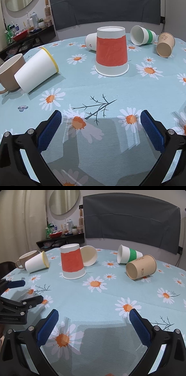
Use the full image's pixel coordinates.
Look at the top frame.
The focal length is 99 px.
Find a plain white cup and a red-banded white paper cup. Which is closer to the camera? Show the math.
Plain white cup: pixel (91, 41), depth ≈ 26.1 cm
Red-banded white paper cup: pixel (111, 53), depth ≈ 17.1 cm
Compare the depths: 17.1 < 26.1
Closer to the camera: red-banded white paper cup
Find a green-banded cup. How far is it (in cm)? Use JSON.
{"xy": [143, 35], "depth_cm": 29.3}
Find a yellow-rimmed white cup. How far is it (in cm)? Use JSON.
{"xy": [37, 70], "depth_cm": 16.5}
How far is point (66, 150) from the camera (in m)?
0.098
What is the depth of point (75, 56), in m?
0.283
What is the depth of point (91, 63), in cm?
24.3
